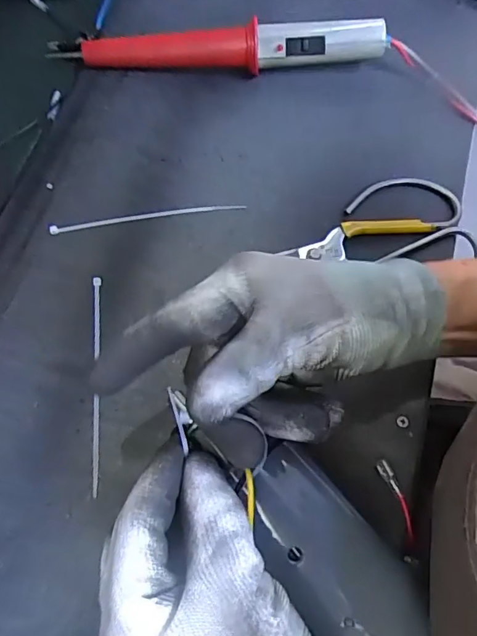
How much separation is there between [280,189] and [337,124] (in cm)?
8.5

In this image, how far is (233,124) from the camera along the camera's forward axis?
0.413 meters

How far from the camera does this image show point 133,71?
1.424 ft

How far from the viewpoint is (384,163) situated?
39.8cm

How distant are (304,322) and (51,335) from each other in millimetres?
207

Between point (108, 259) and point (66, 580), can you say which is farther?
point (108, 259)

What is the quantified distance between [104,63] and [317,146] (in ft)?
0.664

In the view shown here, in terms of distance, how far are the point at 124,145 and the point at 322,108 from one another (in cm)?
17.1

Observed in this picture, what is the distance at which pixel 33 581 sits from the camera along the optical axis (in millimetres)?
290

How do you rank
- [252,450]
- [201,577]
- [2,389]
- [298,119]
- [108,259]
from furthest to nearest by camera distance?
[298,119]
[108,259]
[2,389]
[252,450]
[201,577]

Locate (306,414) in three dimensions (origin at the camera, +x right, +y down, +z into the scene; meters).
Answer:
(0.031, 0.044, 0.221)

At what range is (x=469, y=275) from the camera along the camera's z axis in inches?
10.40

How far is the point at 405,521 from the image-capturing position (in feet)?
0.970

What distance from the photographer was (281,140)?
0.408 meters

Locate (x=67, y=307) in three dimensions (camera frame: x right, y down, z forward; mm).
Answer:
(-123, -7, 351)

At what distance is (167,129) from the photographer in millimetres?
414

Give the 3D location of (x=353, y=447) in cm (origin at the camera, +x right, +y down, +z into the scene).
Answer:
(7.6, 8.6, 32.4)

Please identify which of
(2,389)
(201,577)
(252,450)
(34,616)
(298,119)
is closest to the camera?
(201,577)

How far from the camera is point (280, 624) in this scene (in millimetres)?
177

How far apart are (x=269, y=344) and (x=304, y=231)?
188mm

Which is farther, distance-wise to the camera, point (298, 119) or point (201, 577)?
point (298, 119)

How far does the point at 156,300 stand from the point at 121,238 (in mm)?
59

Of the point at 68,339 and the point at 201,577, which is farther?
the point at 68,339
